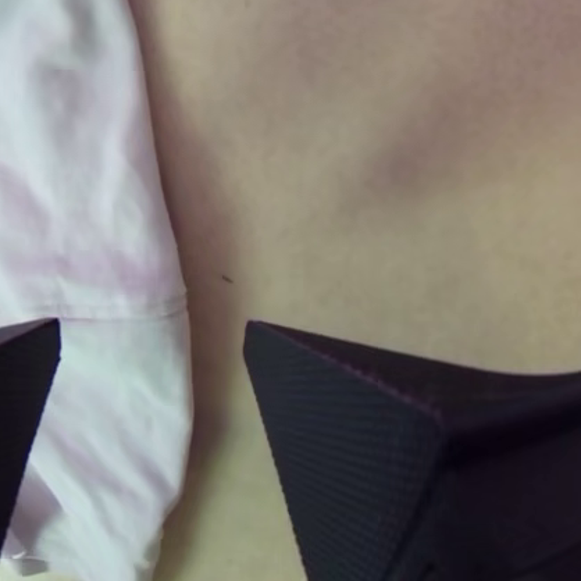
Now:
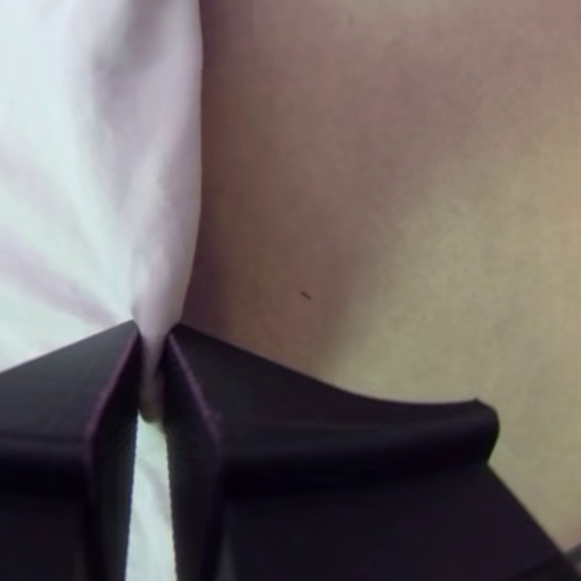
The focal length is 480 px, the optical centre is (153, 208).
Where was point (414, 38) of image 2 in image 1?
[315, 14]
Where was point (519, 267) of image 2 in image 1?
[446, 234]
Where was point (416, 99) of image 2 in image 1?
[321, 77]
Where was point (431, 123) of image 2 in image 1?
[339, 99]
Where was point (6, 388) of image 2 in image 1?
on the gripper
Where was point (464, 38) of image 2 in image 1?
[369, 8]
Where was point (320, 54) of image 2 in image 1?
[217, 42]
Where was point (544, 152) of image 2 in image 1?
[463, 117]
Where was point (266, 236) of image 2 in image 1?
[181, 228]
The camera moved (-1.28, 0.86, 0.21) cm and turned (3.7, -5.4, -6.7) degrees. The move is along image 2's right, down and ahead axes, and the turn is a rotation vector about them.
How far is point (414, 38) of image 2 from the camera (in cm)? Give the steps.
In image 1: (315, 14)
Lens distortion: too large to triangulate
Estimated depth: about 11.6 cm
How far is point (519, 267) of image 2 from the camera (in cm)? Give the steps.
In image 1: (446, 234)
Lens distortion: too large to triangulate
Estimated depth: about 11.2 cm
